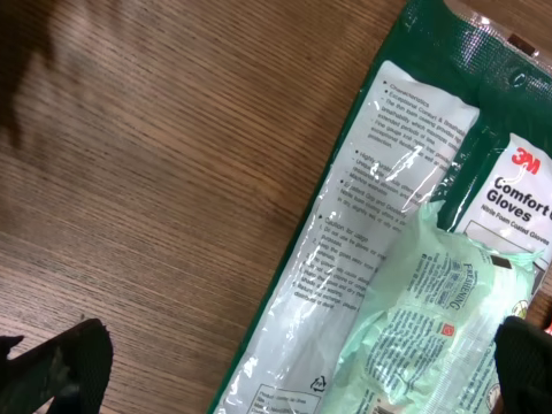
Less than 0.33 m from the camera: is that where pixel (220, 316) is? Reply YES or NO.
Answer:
YES.
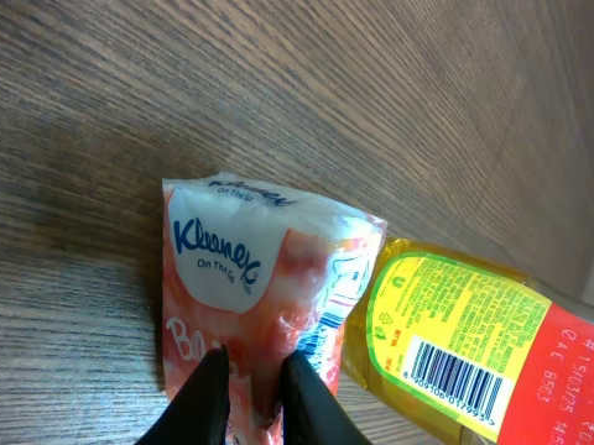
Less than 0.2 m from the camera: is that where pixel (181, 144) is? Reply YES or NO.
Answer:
YES.
